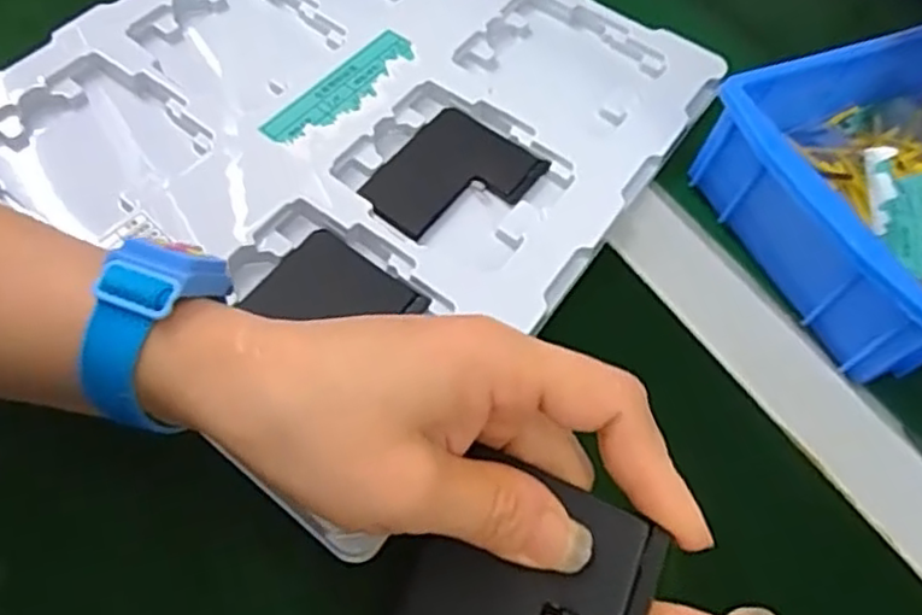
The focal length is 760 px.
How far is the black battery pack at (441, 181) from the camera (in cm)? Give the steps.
Opposite edges: (399, 232), (502, 136)
Real size ≈ 6.7 cm
Apparent size = sqrt((502 - 399)^2 + (232 - 136)^2) = 141 px
Depth = focal length * real size / apparent size = 760 * 6.7 / 141 = 36.1 cm
